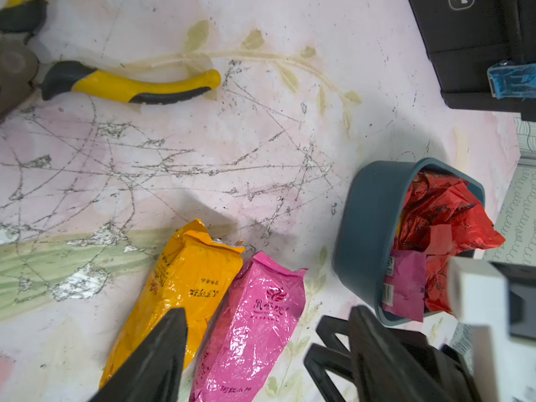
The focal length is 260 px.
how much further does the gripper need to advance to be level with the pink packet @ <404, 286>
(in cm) About 10.2 centimeters
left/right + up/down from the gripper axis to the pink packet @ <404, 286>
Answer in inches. Right 4.8 inches, down 3.9 inches
